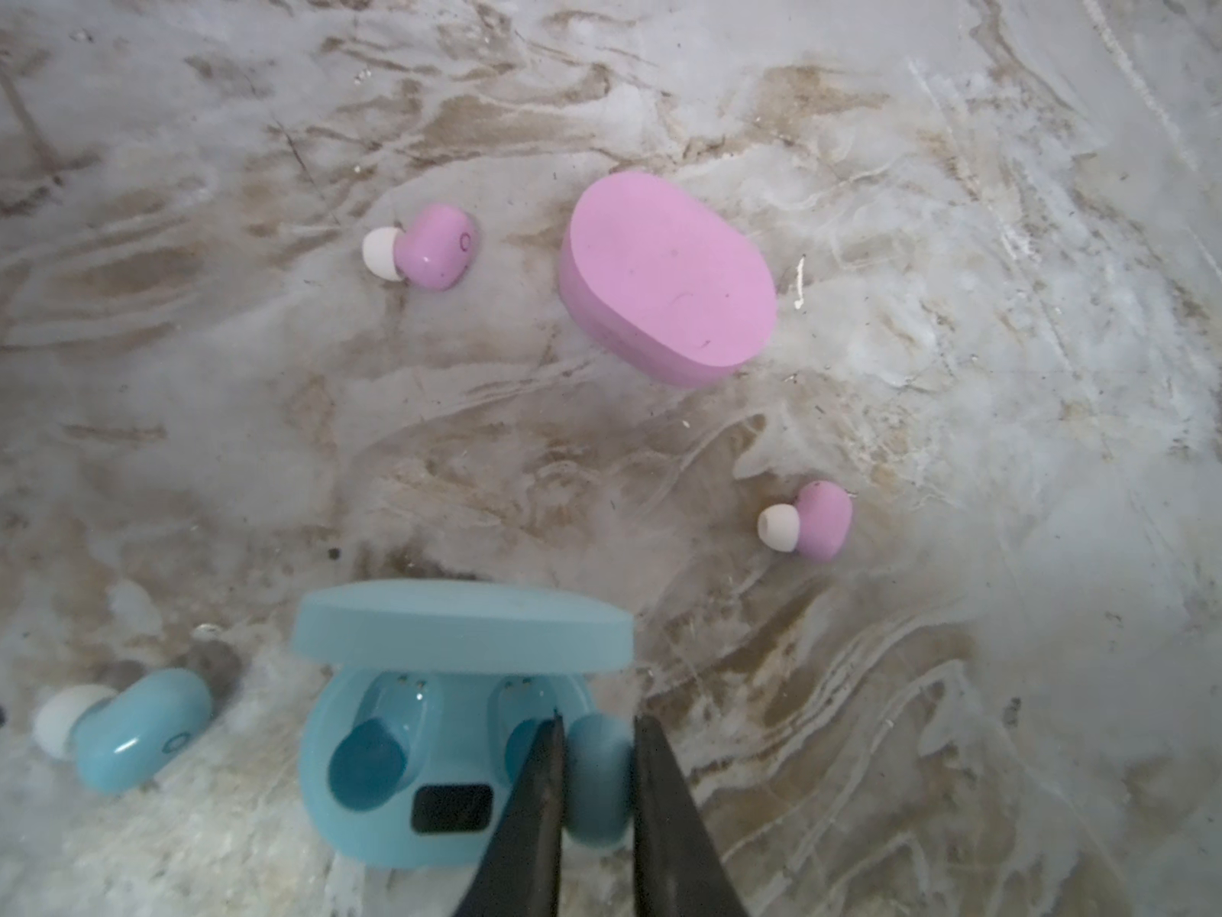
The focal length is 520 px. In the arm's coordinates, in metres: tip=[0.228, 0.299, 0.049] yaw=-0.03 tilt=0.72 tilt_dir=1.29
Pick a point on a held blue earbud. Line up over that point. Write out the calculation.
Held blue earbud: at (596, 785)
Going straight down, the gripper lands at: (592, 746)
Error right in the image: about -0.002 m
Error up in the image: about -0.002 m
Image right, in the arm's axes = (cos(yaw), sin(yaw)) = (cos(-0.03), sin(-0.03)) = (1.000, -0.030)
Image up, in the arm's axes = (-sin(yaw), cos(yaw)) = (0.030, 1.000)
Move = error right * image right + error up * image up = -0.002 * (1.000, -0.030) + (-0.002) * (0.030, 1.000) = (-0.002, -0.002) m
New position = tip + move = (0.228, 0.299) + (-0.002, -0.002) = (0.226, 0.297) m
Length of the move = sqrt((-0.002)^2 + (-0.002)^2) = 0.003 m
Lined up already (within 0.02 m)? 0.003 < 0.02, so yes
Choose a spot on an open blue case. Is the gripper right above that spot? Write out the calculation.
Open blue case: at (369, 834)
Going straight down, the gripper lands at: (592, 746)
Error right in the image: about -0.041 m
Error up in the image: about -0.015 m
Image right, in the arm's axes = (cos(yaw), sin(yaw)) = (cos(-0.03), sin(-0.03)) = (1.000, -0.030)
Image up, in the arm's axes = (-sin(yaw), cos(yaw)) = (0.030, 1.000)
Move = error right * image right + error up * image up = -0.041 * (1.000, -0.030) + (-0.015) * (0.030, 1.000) = (-0.041, -0.014) m
New position = tip + move = (0.228, 0.299) + (-0.041, -0.014) = (0.187, 0.285) m
Length of the move = sqrt((-0.041)^2 + (-0.014)^2) = 0.043 m
Lined up (within 0.02 m)? 0.043 >= 0.02, so no
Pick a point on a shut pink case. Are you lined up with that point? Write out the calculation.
Shut pink case: at (667, 277)
Going straight down, the gripper lands at: (592, 746)
Error right in the image: about 0.020 m
Error up in the image: about 0.097 m
Image right, in the arm's axes = (cos(yaw), sin(yaw)) = (cos(-0.03), sin(-0.03)) = (1.000, -0.030)
Image up, in the arm's axes = (-sin(yaw), cos(yaw)) = (0.030, 1.000)
Move = error right * image right + error up * image up = 0.020 * (1.000, -0.030) + 0.097 * (0.030, 1.000) = (0.023, 0.096) m
New position = tip + move = (0.228, 0.299) + (0.023, 0.096) = (0.251, 0.395) m
Length of the move = sqrt(0.023^2 + 0.096^2) = 0.099 m
Lined up (within 0.02 m)? 0.099 >= 0.02, so no
